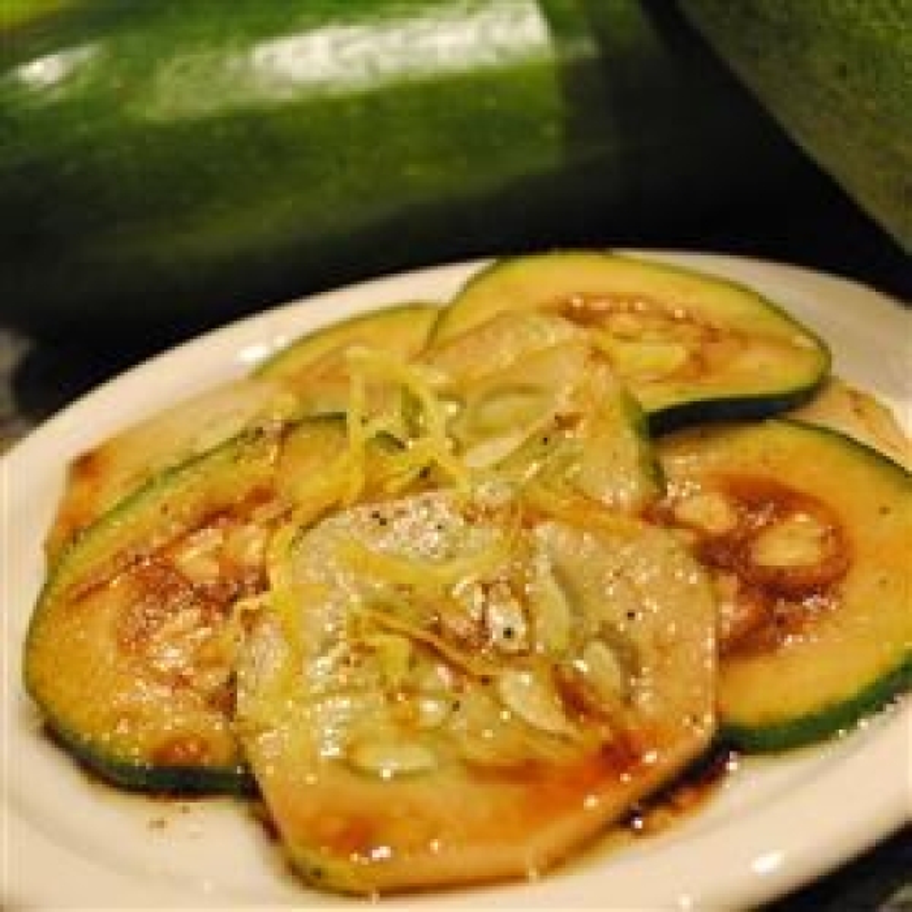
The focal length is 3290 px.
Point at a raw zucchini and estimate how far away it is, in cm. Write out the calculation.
Pixel: (470, 687)
Opposite edges: (251, 760), (712, 605)
Size in the image = √((712 − 251)² + (760 − 605)²) = 486 px
True size ≈ 6.0 cm
Distance from the camera = focal length × true size / size in the image = 3290 × 6.0 / 486 = 40.6 cm
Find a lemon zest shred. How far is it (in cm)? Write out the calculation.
Pixel: (433, 643)
Opposite edges: (359, 608), (496, 675)
Size in the image = √((496 − 359)² + (675 − 608)²) = 153 px
True size ≈ 1.9 cm
Distance from the camera = focal length × true size / size in the image = 3290 × 1.9 / 153 = 40.9 cm
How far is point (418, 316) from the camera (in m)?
0.50
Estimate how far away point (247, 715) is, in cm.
40.8
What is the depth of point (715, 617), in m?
0.41
